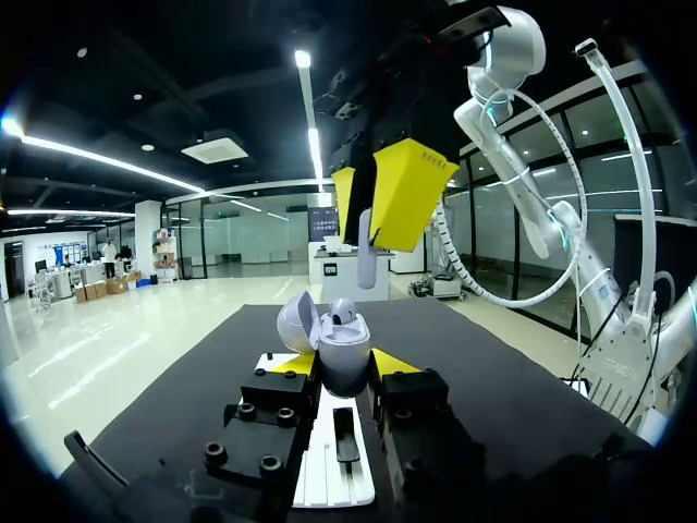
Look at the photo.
Along the camera's viewing axis, point (332, 257) is 8.9 ft out.
Point (332, 257) and point (512, 260) sit about 7.9 ft from each other.
In this image, the depth of point (326, 233) is roughly 14.9 ft.
The photo places point (512, 260) at a depth of 8.4 ft.
In this image, the depth of point (499, 396) is roughly 0.8 ft.
